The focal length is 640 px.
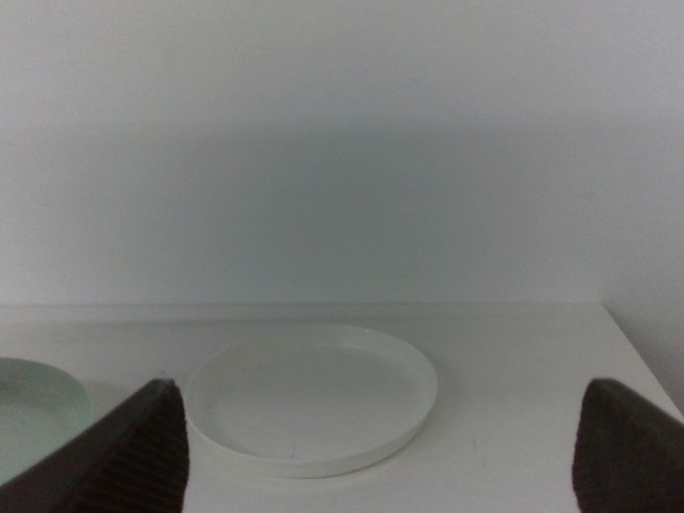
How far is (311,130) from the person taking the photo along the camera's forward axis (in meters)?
0.60

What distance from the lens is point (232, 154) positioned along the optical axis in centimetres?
61.2

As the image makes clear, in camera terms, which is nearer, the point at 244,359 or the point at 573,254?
the point at 244,359

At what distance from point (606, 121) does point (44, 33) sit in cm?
51.2

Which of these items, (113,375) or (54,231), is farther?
(54,231)

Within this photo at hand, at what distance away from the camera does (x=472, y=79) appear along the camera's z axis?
578 mm

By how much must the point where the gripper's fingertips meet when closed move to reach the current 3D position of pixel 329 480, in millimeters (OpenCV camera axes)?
(-14, 109, 286)

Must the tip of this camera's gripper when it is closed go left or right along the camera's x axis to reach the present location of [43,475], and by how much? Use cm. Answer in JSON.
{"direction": "left", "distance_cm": 4.5}

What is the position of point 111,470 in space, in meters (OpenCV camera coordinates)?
(-0.031, 0.029, 0.087)

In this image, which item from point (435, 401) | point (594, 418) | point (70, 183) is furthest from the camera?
point (70, 183)

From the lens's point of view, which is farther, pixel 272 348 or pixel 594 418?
pixel 272 348

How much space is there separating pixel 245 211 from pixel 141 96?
142 mm

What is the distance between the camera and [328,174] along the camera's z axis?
614mm

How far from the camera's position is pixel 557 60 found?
22.41 inches

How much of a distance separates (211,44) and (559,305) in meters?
0.42

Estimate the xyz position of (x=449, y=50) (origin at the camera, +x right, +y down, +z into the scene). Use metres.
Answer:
(0.095, -0.181, 0.570)

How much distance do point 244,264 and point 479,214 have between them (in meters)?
0.24

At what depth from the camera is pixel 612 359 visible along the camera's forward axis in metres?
0.54

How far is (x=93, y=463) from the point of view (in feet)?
0.28

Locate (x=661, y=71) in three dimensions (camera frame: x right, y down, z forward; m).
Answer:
(0.280, -0.161, 0.568)

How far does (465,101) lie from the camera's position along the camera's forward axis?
585mm

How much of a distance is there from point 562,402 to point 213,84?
0.40 meters

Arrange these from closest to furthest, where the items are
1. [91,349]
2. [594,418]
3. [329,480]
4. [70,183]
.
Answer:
[594,418] → [329,480] → [91,349] → [70,183]

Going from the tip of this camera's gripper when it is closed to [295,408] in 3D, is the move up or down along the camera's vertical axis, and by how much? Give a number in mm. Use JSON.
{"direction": "down", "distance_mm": 81}

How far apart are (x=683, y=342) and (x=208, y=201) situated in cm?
49.7

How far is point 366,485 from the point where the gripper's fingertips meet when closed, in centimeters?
30.4

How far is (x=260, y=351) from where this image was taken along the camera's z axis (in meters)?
0.55
